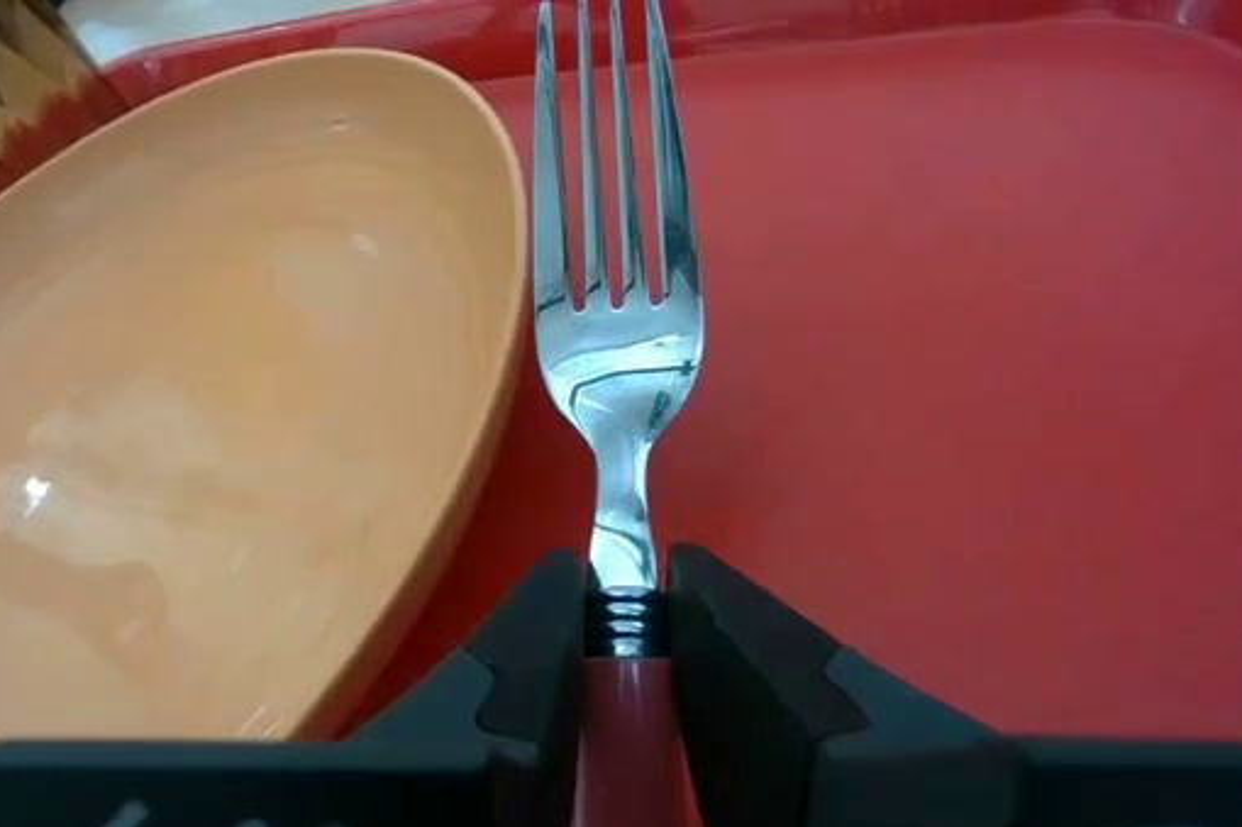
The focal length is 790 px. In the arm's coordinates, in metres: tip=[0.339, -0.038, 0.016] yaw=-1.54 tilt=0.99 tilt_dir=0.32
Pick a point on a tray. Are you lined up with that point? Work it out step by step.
Tray: pixel (1172, 657)
Where the gripper would land if lowered vertically: (616, 574)
Error right in the image: about 0.068 m
Error up in the image: about -0.011 m
Image right, in the arm's axes = (cos(yaw), sin(yaw)) = (cos(-1.54), sin(-1.54)) = (0.031, -1.000)
Image up, in the arm's axes = (-sin(yaw), cos(yaw)) = (1.000, 0.031)
Move = error right * image right + error up * image up = 0.068 * (0.031, -1.000) + (-0.011) * (1.000, 0.031) = (-0.009, -0.068) m
Goal = tip + move = (0.339, -0.038) + (-0.009, -0.068) = (0.330, -0.106) m
Distance to move = sqrt((-0.009)^2 + (-0.068)^2) = 0.069 m
Lined up (within 0.02 m)? 0.069 >= 0.02, so no
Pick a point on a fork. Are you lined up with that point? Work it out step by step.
Fork: pixel (618, 337)
Where the gripper would land if lowered vertically: (616, 574)
Error right in the image: about 0.005 m
Error up in the image: about 0.036 m
Image right, in the arm's axes = (cos(yaw), sin(yaw)) = (cos(-1.54), sin(-1.54)) = (0.031, -1.000)
Image up, in the arm's axes = (-sin(yaw), cos(yaw)) = (1.000, 0.031)
Move = error right * image right + error up * image up = 0.005 * (0.031, -1.000) + 0.036 * (1.000, 0.031) = (0.036, -0.004) m
Goal = tip + move = (0.339, -0.038) + (0.036, -0.004) = (0.375, -0.042) m
Distance to move = sqrt(0.036^2 + (-0.004)^2) = 0.036 m
Lined up (within 0.02 m)? 0.036 >= 0.02, so no
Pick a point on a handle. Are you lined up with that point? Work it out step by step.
Handle: pixel (628, 816)
Where the gripper would land if lowered vertically: (616, 574)
Error right in the image: about 0.000 m
Error up in the image: about -0.031 m
Image right, in the arm's axes = (cos(yaw), sin(yaw)) = (cos(-1.54), sin(-1.54)) = (0.031, -1.000)
Image up, in the arm's axes = (-sin(yaw), cos(yaw)) = (1.000, 0.031)
Move = error right * image right + error up * image up = 0.000 * (0.031, -1.000) + (-0.031) * (1.000, 0.031) = (-0.031, -0.001) m
Goal = tip + move = (0.339, -0.038) + (-0.031, -0.001) = (0.308, -0.039) m
Distance to move = sqrt((-0.031)^2 + (-0.001)^2) = 0.031 m
Lined up (within 0.02 m)? 0.031 >= 0.02, so no
